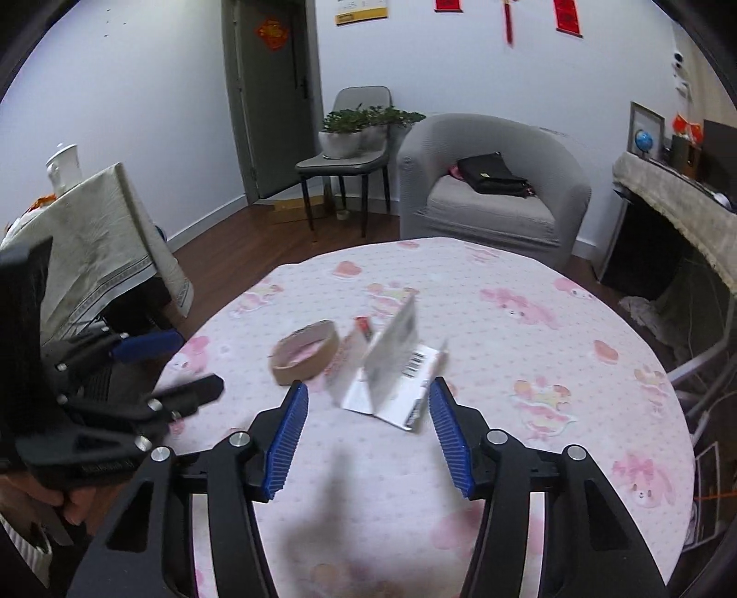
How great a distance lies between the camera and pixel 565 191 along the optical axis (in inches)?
28.21

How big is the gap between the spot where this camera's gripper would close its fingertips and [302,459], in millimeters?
74

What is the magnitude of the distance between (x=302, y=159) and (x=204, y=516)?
2.91 metres

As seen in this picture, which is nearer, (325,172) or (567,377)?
(567,377)

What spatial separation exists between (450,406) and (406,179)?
37.42 inches

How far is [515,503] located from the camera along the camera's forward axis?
0.05 meters

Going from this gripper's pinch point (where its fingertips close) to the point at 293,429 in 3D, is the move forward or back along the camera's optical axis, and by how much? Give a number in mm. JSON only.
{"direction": "back", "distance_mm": 34}

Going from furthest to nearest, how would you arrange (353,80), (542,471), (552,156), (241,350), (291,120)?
1. (291,120)
2. (353,80)
3. (552,156)
4. (241,350)
5. (542,471)

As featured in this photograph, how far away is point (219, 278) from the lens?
129.6cm

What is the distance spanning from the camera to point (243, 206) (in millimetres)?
2122

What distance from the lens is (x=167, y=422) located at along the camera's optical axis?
0.349 feet

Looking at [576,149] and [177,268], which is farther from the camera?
[576,149]

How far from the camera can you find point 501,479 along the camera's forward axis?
0.06m

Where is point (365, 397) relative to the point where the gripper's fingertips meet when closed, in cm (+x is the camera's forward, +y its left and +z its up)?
(5.8, 0.3, -2.3)

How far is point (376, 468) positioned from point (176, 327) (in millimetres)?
1215

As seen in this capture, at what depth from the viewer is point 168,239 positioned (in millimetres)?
1596

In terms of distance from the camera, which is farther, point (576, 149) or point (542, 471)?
point (576, 149)

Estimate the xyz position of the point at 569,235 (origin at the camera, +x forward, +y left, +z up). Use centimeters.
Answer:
(77.8, -70.1, 26.3)

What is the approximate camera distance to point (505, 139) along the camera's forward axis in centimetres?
104.8

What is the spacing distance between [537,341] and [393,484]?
167 millimetres

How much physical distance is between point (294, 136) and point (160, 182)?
4.504ft

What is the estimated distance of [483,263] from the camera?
305mm

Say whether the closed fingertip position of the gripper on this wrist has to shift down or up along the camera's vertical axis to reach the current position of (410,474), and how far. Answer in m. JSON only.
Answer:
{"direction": "down", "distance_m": 0.060}

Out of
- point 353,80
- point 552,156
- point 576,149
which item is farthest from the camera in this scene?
point 353,80

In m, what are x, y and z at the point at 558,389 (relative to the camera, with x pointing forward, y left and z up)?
(0.175, -0.146, -0.061)

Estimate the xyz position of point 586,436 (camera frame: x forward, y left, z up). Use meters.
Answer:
(0.141, -0.155, -0.089)

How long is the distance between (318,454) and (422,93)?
161.4cm
